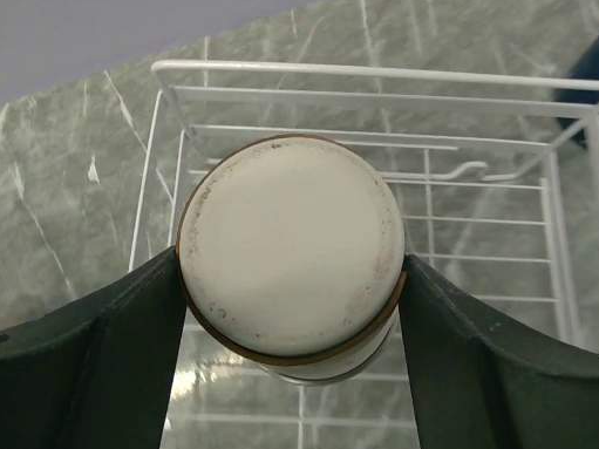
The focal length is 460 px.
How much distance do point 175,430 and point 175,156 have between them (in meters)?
0.205

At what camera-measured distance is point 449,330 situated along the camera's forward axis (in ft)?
0.292

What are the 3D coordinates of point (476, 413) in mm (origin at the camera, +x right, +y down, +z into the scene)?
(29, 31, 75)

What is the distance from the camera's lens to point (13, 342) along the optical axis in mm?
76

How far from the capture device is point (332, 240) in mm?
131

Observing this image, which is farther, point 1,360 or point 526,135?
point 526,135

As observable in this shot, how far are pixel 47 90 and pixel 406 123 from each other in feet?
1.005

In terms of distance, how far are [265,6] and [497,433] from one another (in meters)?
0.406

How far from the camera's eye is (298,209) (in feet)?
0.440

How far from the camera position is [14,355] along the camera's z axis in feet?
0.219

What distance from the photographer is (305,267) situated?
12.9cm

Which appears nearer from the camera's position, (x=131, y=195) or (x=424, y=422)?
(x=424, y=422)

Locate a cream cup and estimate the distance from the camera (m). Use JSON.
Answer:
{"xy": [290, 245], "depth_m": 0.131}

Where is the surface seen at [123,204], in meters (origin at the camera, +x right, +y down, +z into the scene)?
(-0.138, -0.016, 0.364)

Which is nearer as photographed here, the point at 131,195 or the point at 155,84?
the point at 131,195

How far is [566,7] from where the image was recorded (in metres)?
0.405

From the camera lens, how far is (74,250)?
1.166ft

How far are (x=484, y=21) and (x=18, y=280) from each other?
0.445 metres
